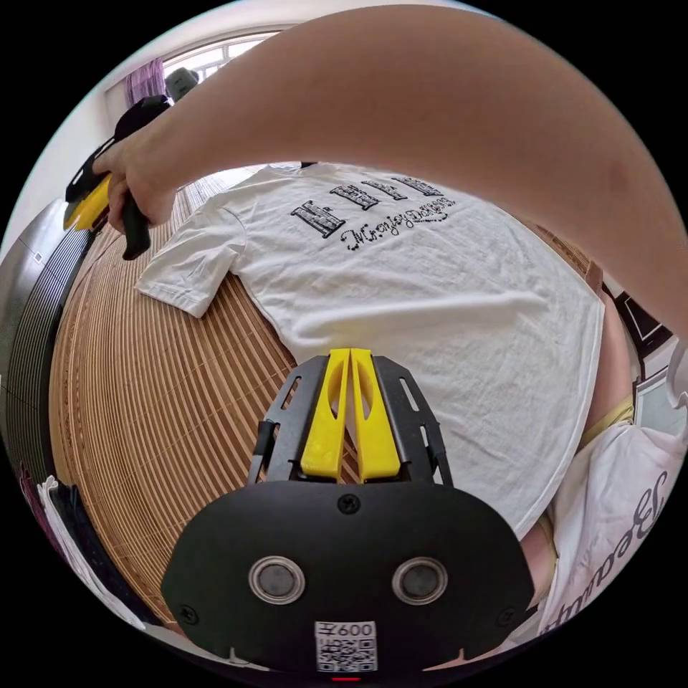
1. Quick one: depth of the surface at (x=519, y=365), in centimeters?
29.1 centimeters
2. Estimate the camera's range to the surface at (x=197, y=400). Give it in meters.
0.268 meters
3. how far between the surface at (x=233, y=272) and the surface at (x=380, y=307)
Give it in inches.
12.5 inches
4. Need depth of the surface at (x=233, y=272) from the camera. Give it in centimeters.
37.6 centimeters
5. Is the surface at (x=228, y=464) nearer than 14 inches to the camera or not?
yes
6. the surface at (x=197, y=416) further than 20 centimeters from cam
yes
